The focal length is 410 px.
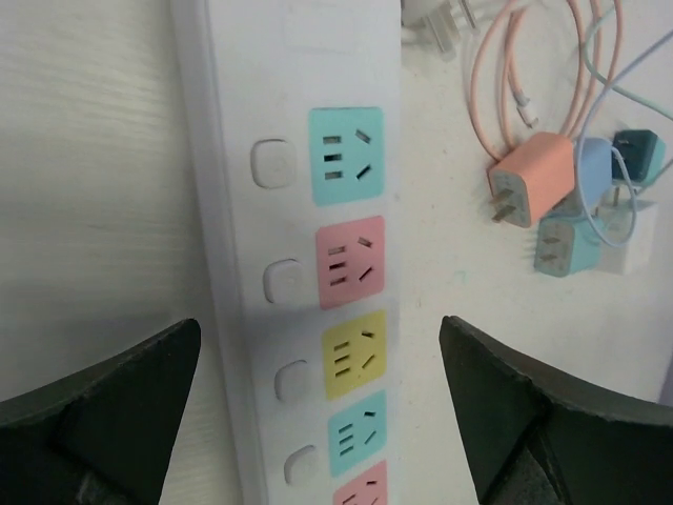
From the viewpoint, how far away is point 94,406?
0.268 ft

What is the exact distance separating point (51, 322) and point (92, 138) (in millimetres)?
62

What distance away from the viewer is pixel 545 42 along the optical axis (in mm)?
256

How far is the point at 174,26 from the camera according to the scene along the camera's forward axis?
13.6cm

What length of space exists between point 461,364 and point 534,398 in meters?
0.044

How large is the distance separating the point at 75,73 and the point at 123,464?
0.112 meters

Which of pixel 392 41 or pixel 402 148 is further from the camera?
pixel 402 148

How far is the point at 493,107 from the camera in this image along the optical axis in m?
0.241

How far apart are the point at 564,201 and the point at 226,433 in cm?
26.2

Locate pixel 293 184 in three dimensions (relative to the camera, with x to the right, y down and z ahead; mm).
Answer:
(-17, -25, 143)

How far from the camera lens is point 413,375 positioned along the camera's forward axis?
254 mm

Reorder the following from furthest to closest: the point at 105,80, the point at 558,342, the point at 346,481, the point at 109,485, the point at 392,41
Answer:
the point at 558,342
the point at 346,481
the point at 392,41
the point at 105,80
the point at 109,485

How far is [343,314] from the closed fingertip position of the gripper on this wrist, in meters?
0.022

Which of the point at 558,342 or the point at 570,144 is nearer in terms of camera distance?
the point at 570,144

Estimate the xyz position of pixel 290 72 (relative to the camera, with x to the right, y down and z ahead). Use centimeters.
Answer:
(-1.7, -6.0, 13.3)

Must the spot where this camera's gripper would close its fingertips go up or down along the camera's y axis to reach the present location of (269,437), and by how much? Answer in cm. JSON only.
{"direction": "down", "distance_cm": 4.7}

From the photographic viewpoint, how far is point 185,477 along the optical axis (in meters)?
0.175

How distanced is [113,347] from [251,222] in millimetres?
69

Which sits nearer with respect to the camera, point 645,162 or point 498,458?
point 498,458

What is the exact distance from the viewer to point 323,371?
16.9cm

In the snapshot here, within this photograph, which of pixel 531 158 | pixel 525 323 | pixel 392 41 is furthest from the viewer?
pixel 525 323

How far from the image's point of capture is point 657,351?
0.557 meters

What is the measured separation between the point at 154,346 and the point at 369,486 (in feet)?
0.471

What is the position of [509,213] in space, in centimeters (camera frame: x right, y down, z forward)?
(10.2, -2.6, 25.0)

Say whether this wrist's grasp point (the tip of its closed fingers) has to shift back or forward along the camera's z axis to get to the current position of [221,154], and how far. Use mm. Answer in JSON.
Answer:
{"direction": "back", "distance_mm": 21}

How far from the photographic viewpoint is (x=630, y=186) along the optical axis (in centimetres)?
33.1

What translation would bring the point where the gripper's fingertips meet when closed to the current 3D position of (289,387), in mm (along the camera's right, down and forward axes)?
(-13, 27, 12)
